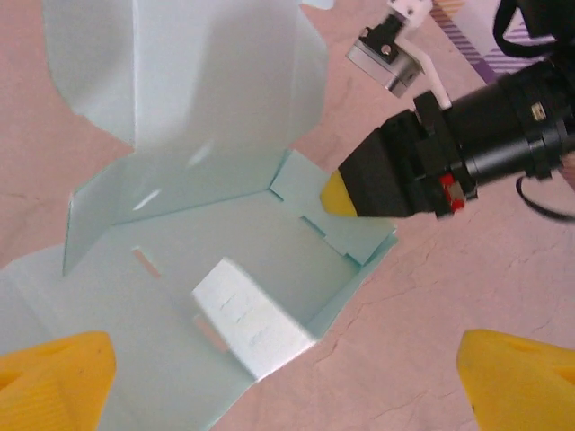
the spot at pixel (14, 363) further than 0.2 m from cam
no
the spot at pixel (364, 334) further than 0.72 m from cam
no
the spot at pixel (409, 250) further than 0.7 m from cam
no
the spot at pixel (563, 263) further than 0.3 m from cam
yes
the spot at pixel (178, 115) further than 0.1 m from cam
yes
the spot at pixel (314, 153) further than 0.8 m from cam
no
